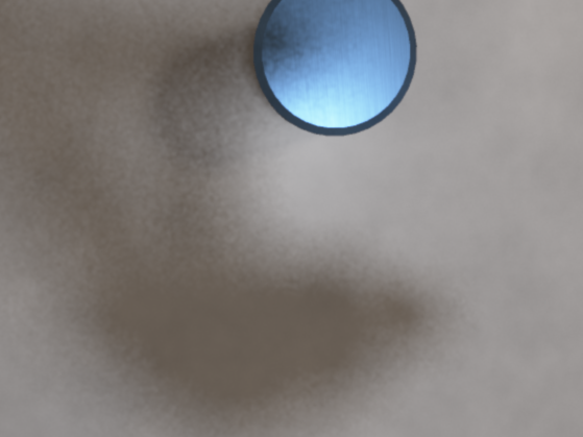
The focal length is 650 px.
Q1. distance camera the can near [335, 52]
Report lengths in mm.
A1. About 287 millimetres.

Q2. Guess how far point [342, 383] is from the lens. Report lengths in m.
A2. The depth is 0.428 metres.

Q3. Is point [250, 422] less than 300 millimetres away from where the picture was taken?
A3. no

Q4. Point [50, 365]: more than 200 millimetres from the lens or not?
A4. yes

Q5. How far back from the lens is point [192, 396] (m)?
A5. Its depth is about 0.427 metres.

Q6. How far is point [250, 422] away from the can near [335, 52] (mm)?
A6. Roughly 258 millimetres in a straight line.

